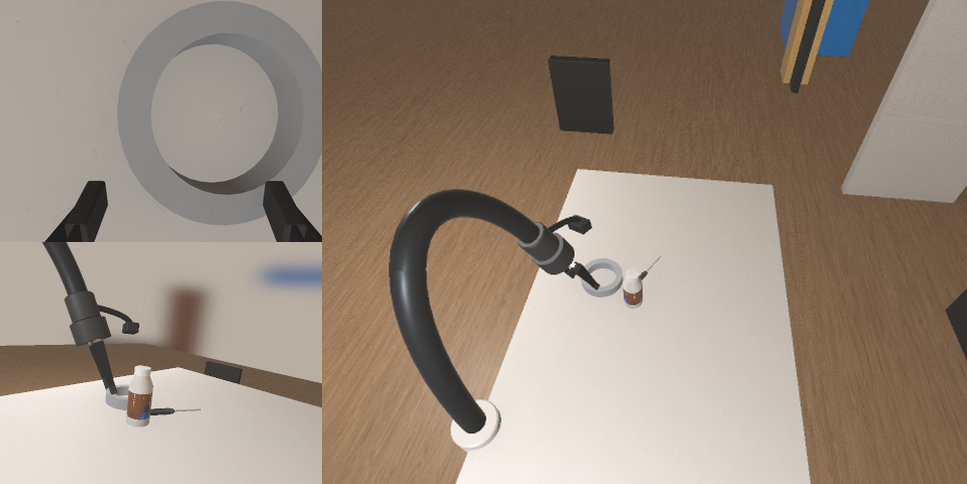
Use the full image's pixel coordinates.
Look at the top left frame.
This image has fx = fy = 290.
Is the gripper currently to the right of the roll of tape at pixel [289, 87], so that it must move left?
Answer: no
How much does the wrist need to advance for the fingertips to be even with the roll of tape at pixel [289, 87]?
Answer: About 3.2cm, forward only.
